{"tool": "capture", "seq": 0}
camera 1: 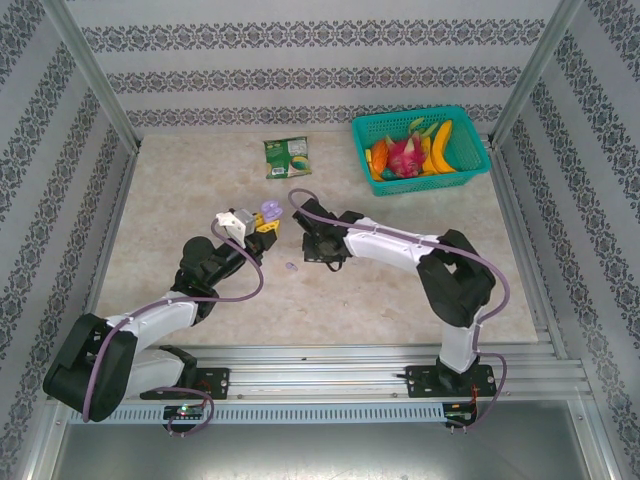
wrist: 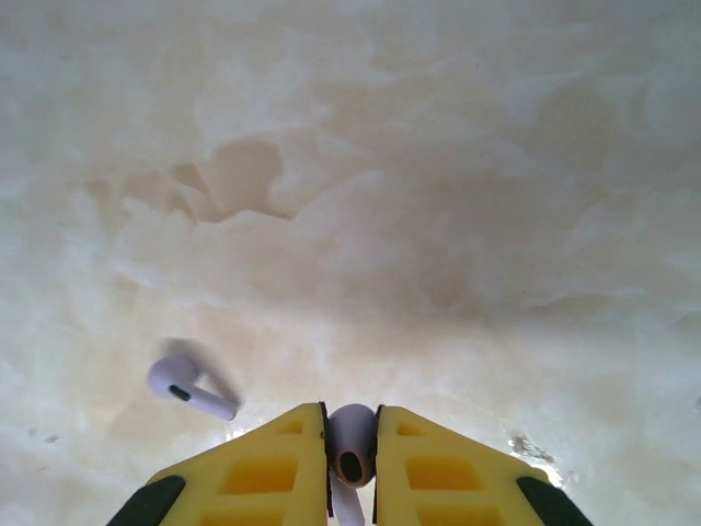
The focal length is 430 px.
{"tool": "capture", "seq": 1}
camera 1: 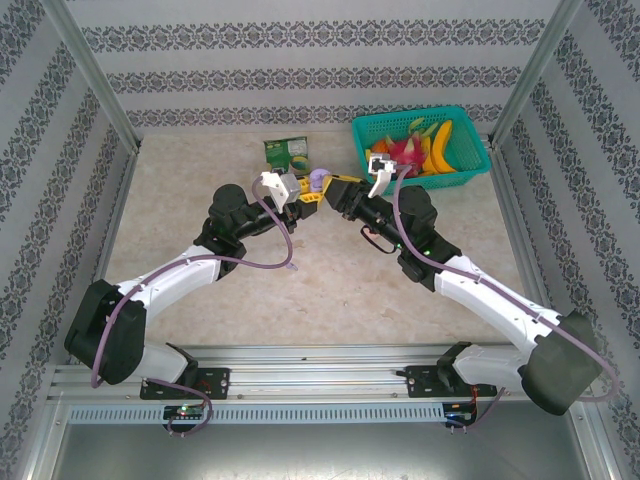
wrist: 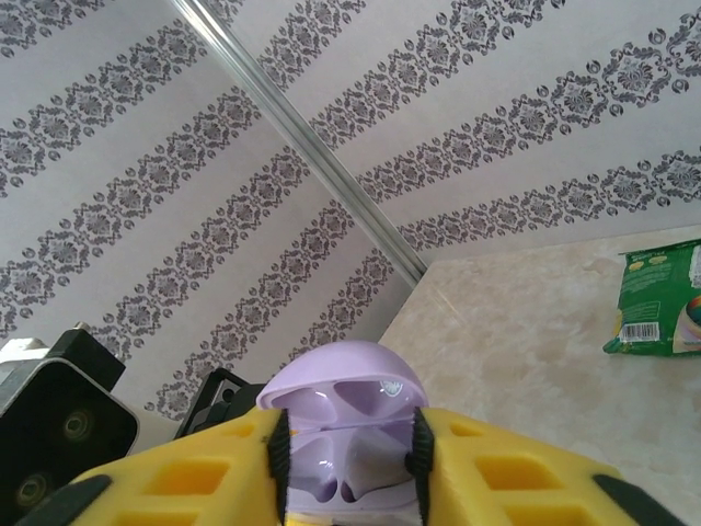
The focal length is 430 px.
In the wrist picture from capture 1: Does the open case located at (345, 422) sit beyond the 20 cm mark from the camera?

no

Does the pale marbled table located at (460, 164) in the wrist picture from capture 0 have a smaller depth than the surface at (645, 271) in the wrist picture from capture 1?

yes

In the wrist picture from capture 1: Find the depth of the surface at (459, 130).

approximately 61.7 cm

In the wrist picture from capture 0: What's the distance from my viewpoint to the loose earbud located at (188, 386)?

approximately 14.4 cm

